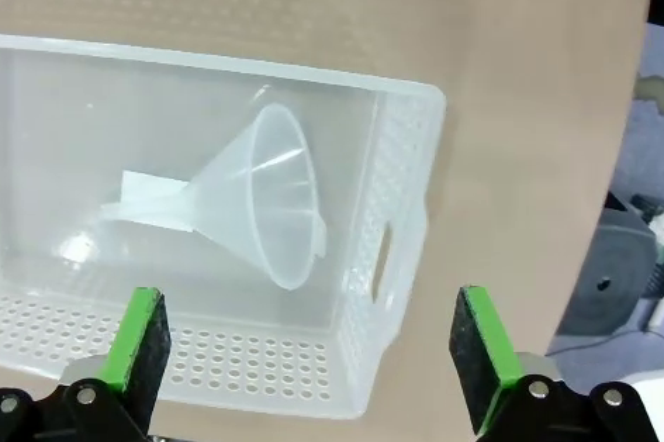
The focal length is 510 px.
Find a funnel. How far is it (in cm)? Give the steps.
Pixel: (267, 197)
Opposite edges: (211, 240), (262, 108)
Span in pixels = sqrt((262 - 211)**2 + (240 - 108)**2) = 142 px
Physical span ~ 9.6 cm
Distance = focal length * physical span / span in pixels = 510 * 9.6 / 142 = 34.5 cm
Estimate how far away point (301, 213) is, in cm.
33.5
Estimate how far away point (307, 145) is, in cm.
32.0
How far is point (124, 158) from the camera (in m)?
0.320
